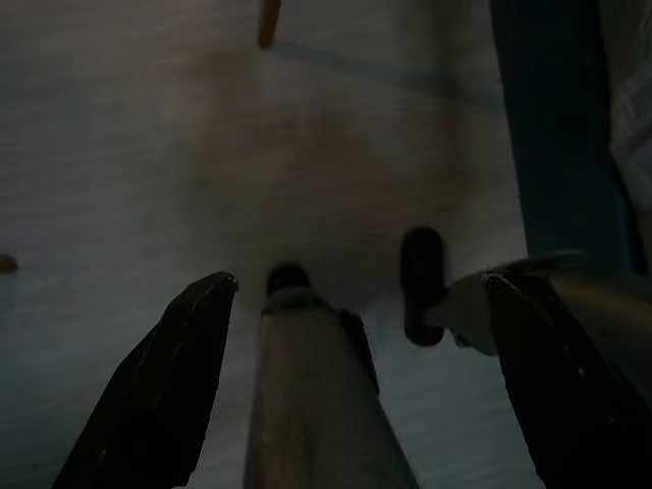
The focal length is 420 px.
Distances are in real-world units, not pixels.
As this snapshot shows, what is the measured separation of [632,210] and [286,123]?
0.43 m

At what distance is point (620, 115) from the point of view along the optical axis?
41.8 cm

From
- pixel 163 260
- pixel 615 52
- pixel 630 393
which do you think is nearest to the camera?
pixel 630 393

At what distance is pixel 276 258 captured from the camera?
0.60 metres

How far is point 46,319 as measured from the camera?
0.58m

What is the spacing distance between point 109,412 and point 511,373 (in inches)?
3.22

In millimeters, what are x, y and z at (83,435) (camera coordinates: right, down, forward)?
(-39, 30, 65)

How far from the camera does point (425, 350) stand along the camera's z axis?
0.61 m

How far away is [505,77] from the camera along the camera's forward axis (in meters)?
0.62

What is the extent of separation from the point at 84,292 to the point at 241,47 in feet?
1.36

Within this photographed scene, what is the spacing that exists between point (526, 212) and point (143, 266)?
1.866 ft

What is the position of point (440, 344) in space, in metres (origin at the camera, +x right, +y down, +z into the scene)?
(0.165, 0.151, 0.611)

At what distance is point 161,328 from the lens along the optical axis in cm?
8.1

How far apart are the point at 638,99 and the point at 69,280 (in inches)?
27.73

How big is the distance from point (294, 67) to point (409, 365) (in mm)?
462

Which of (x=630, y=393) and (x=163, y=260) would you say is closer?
(x=630, y=393)

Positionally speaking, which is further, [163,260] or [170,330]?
[163,260]

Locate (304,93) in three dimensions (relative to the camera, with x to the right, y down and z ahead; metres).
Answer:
(-0.036, -0.215, 0.592)

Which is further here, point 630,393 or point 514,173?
point 514,173

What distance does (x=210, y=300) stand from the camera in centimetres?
9.2

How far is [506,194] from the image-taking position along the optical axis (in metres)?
0.61

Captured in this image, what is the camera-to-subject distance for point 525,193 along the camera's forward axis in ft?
2.05

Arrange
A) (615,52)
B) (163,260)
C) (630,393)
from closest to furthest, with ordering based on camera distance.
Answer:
(630,393)
(615,52)
(163,260)
